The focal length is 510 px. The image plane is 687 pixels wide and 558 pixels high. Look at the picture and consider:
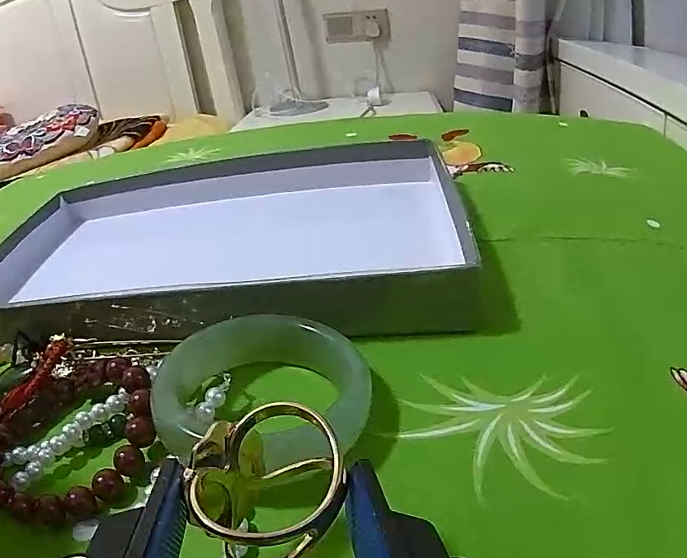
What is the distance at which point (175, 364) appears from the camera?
17.6cm

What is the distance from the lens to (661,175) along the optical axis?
14.03 inches

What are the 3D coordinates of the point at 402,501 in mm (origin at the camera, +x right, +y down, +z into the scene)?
(20, 67, 146)

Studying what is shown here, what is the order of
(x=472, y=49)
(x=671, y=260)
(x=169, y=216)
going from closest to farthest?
(x=671, y=260) → (x=169, y=216) → (x=472, y=49)

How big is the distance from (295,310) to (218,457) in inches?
3.83

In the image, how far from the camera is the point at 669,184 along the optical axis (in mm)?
341

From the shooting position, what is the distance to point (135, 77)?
1.336 metres

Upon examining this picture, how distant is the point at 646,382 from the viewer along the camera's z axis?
17.6 centimetres

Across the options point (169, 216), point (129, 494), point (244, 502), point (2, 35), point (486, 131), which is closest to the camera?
point (244, 502)

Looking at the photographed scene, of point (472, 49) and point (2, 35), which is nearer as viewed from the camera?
point (472, 49)

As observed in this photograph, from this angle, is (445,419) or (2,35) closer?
(445,419)

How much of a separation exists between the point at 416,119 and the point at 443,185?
0.248 metres

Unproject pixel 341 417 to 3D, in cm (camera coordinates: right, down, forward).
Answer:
(0.0, 4.4, 15.7)

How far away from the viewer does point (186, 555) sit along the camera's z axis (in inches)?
5.21

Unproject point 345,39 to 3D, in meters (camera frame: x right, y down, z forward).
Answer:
(0.027, -0.659, 1.294)

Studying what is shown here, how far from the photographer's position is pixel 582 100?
713 millimetres

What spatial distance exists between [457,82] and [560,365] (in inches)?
40.07

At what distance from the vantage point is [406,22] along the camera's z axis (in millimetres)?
1255

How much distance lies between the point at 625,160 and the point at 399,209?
23.1cm

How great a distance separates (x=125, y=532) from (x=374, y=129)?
1.517 feet

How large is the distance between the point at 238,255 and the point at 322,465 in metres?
0.175

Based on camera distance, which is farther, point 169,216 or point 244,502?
point 169,216

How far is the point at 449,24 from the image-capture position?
1.244m
